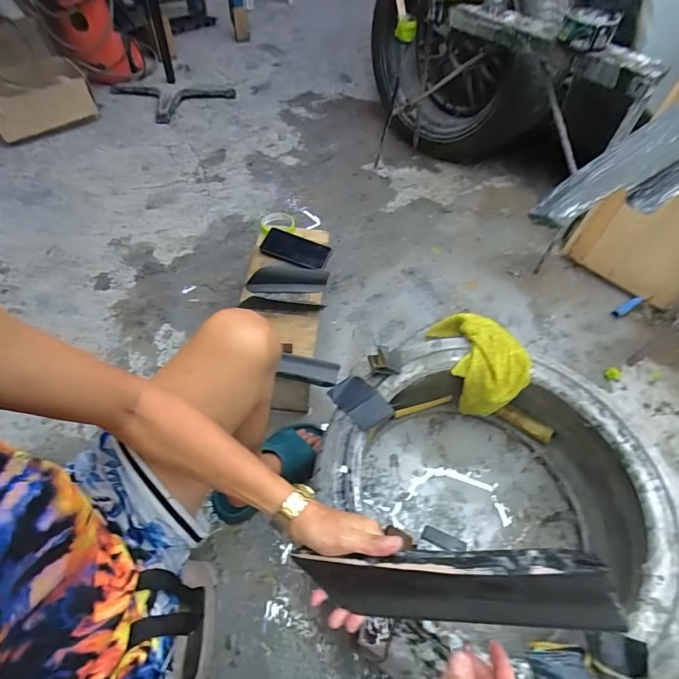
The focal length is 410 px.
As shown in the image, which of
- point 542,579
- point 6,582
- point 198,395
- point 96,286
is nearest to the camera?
point 6,582

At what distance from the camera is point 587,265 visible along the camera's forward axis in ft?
4.121

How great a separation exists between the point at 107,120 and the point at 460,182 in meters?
1.335

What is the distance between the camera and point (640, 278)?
117.8cm

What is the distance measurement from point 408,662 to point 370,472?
0.381 m

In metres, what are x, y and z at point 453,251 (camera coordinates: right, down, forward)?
(0.358, -0.276, 1.285)

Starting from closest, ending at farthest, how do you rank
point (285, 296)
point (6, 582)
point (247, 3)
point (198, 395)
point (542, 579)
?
1. point (6, 582)
2. point (542, 579)
3. point (198, 395)
4. point (285, 296)
5. point (247, 3)

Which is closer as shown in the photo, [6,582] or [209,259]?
[6,582]

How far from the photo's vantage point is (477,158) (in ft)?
4.957

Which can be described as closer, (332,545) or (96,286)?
(332,545)

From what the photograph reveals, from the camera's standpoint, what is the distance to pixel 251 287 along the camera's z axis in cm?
90.2

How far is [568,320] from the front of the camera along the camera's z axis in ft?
3.794

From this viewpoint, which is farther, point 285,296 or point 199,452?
point 285,296

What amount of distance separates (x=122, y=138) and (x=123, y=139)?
10 millimetres

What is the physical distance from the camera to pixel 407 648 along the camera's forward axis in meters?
0.522

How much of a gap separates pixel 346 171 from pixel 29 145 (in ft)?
3.517

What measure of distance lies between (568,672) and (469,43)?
165.7cm

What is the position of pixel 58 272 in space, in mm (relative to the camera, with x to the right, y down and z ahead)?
(-783, -188, 1141)

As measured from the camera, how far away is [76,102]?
58.58 inches

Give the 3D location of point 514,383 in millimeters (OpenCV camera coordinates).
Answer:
(334, 84, 784)

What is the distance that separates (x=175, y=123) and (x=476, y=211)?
1152 mm

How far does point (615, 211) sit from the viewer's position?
112.9cm

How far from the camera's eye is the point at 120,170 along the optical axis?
1.398 meters
